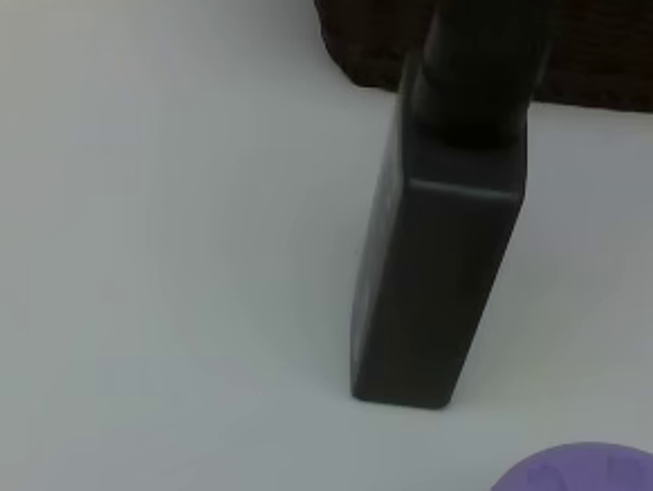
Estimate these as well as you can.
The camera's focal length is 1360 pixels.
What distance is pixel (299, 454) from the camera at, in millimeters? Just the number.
425
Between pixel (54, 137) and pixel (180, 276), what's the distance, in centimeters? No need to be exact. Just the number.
8
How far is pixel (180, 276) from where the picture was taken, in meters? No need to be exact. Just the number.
0.47
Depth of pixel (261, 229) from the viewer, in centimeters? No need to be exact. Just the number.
49
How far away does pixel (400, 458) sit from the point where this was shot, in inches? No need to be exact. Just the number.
17
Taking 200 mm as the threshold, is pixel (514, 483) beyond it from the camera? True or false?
true
